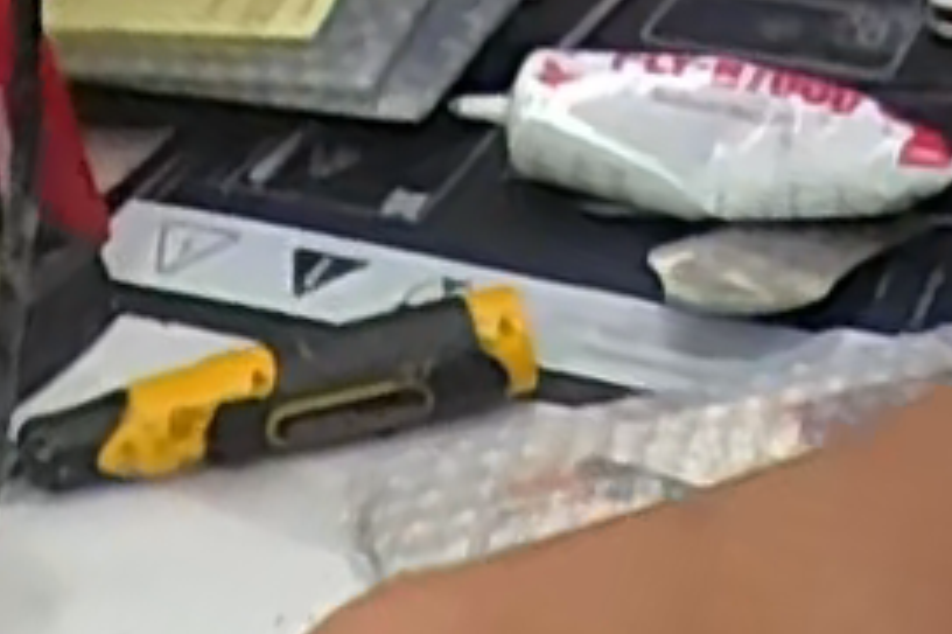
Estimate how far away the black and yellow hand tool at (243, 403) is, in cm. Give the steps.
Edge pixels: (12, 466), (534, 337)
Physical span parallel to the image plane: about 14.0 cm
Apparent span = sqrt((534 - 12)^2 + (466 - 337)^2) = 538 px
Focal length: about 2080 px
Depth = focal length * physical span / apparent span = 2080 * 14.0 / 538 = 54.1 cm
